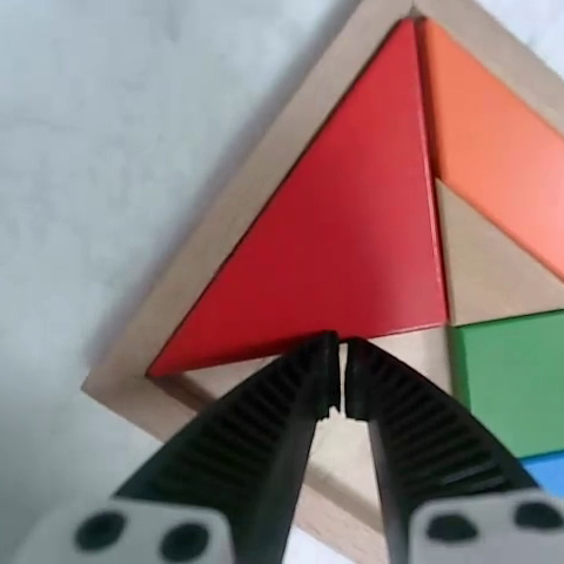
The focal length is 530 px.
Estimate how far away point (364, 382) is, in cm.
10.9
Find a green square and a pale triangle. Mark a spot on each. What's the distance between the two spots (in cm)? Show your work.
Green square: at (528, 376), depth ≈ 12.8 cm
Pale triangle: at (492, 270), depth ≈ 12.4 cm
Gap in the image plane ≈ 2.7 cm
Depth gap = 12.8 - 12.4 = 0.4 cm
Distance = √(gap in the image plane² + depth gap²) = √(2.7² + 0.4²) = 2.7 cm
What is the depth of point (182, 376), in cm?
12.4
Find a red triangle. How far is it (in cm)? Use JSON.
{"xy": [329, 247], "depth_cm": 11.9}
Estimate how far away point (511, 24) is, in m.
0.126
